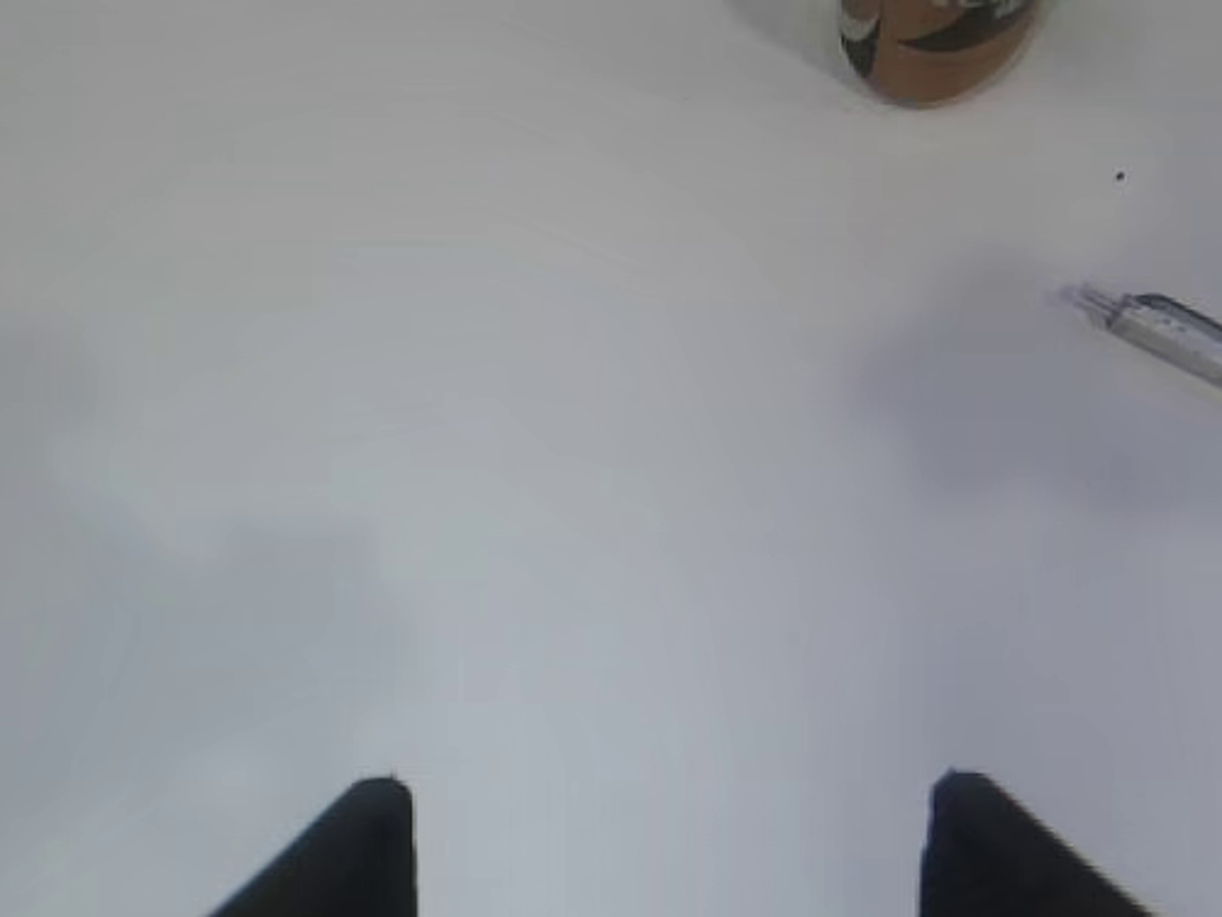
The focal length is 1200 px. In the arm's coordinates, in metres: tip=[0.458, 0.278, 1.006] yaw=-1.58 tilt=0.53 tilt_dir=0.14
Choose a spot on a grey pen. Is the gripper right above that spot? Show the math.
Grey pen: at (1157, 323)
Going straight down, the gripper lands at: (724, 779)
Error right in the image ≈ 0.123 m
Error up in the image ≈ 0.130 m
Image right, in the arm's axes = (cos(yaw), sin(yaw)) = (cos(-1.58), sin(-1.58)) = (-0.009, -1.000)
Image up, in the arm's axes = (-sin(yaw), cos(yaw)) = (1.000, -0.009)
Move = error right × image right + error up × image up = 0.123 × (-0.009, -1.000) + 0.130 × (1.000, -0.009) = (0.129, -0.124) m
Goal = tip + move = (0.458, 0.278) + (0.129, -0.124) = (0.587, 0.154) m
Length of the move = √(0.129² + (-0.124)²) = 0.179 m
Lined up (within 0.02 m)? 0.179 ≥ 0.02, so no
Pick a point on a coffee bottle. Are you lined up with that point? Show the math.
Coffee bottle: at (923, 49)
Going straight down, the gripper lands at: (724, 779)
Error right in the image ≈ 0.055 m
Error up in the image ≈ 0.201 m
Image right, in the arm's axes = (cos(yaw), sin(yaw)) = (cos(-1.58), sin(-1.58)) = (-0.009, -1.000)
Image up, in the arm's axes = (-sin(yaw), cos(yaw)) = (1.000, -0.009)
Move = error right × image right + error up × image up = 0.055 × (-0.009, -1.000) + 0.201 × (1.000, -0.009) = (0.201, -0.057) m
Goal = tip + move = (0.458, 0.278) + (0.201, -0.057) = (0.659, 0.221) m
Length of the move = √(0.201² + (-0.057)²) = 0.209 m
Lined up (within 0.02 m)? 0.209 ≥ 0.02, so no
